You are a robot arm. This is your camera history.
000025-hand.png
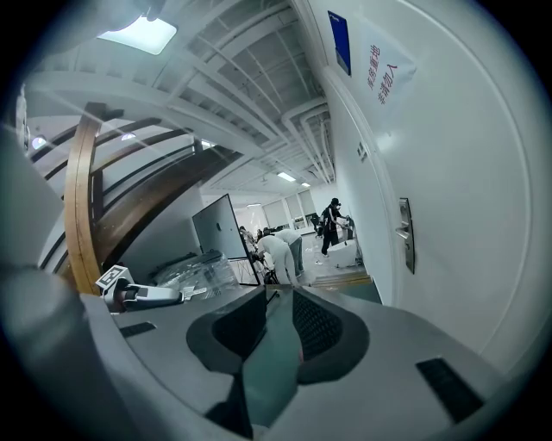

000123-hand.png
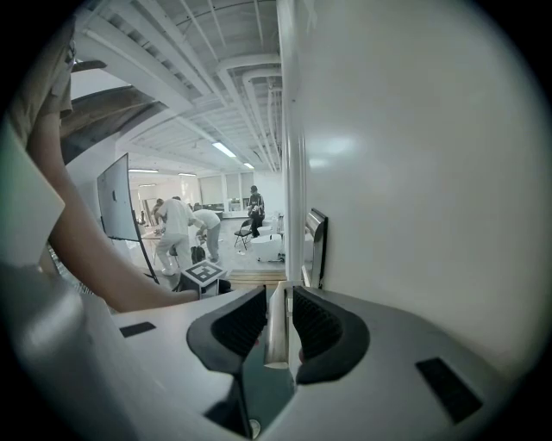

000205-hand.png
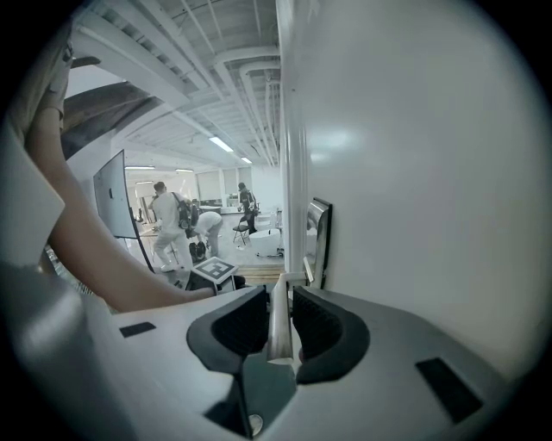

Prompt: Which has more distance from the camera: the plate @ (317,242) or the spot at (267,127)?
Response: The spot at (267,127).

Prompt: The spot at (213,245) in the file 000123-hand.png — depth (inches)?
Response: Around 98.5in.

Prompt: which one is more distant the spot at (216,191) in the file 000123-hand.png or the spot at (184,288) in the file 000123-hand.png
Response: The spot at (216,191) in the file 000123-hand.png.

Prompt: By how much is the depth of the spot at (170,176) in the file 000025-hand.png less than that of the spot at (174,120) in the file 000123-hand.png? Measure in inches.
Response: 15.9in.

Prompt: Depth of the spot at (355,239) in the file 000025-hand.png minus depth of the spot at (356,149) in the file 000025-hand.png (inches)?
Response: Around 83.3in.

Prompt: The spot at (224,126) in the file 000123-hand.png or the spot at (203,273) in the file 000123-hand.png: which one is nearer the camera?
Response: The spot at (203,273) in the file 000123-hand.png.

